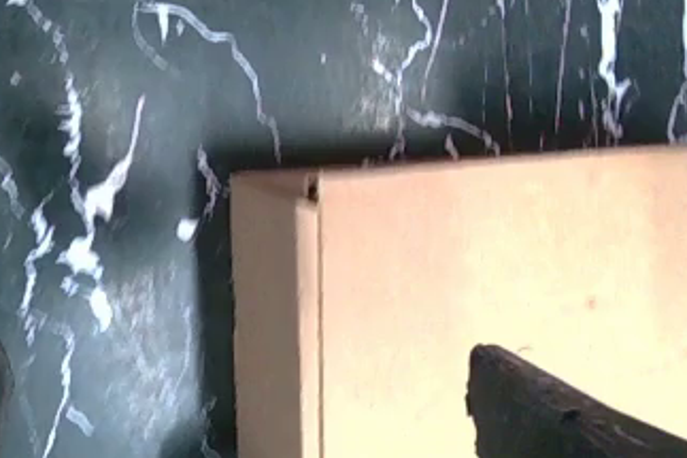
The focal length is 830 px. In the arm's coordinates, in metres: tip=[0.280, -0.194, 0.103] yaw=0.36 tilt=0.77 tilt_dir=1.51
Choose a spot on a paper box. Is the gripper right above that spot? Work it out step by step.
Paper box: at (654, 275)
Where the gripper would land: (116, 270)
Gap right in the picture ≈ 0.143 m
Gap up in the picture ≈ 0.000 m
Picture right, in the arm's axes = (cos(yaw), sin(yaw)) = (cos(0.36), sin(0.36)) = (0.936, 0.352)
Picture up, in the arm's axes = (-sin(yaw), cos(yaw)) = (-0.352, 0.936)
Move = gap right × picture right + gap up × picture up = 0.143 × (0.936, 0.352) + 0.000 × (-0.352, 0.936) = (0.134, 0.050) m
New position = tip + move = (0.280, -0.194) + (0.134, 0.050) = (0.414, -0.144) m
Length of the move = √(0.134² + 0.050²) = 0.143 m
Lined up (within 0.02 m)? 0.143 ≥ 0.02, so no
